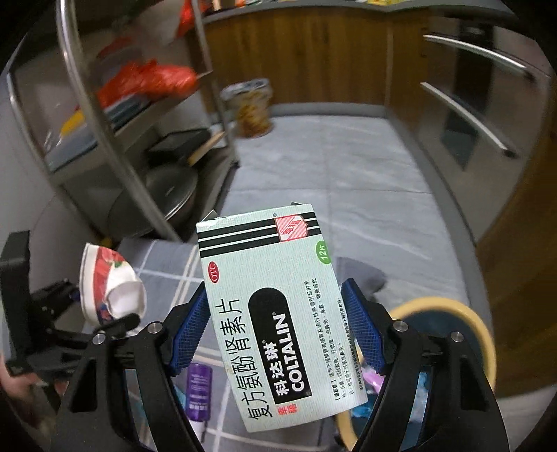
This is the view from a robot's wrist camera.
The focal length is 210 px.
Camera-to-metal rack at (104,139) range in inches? 9.9 in
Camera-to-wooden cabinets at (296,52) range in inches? 36.1 in
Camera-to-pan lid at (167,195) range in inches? 20.3 in
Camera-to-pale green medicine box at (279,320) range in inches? 3.9 in
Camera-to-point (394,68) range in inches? 32.2 in
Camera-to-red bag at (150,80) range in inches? 13.2 in
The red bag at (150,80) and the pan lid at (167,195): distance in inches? 12.2 in
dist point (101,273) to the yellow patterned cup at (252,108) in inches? 42.3 in
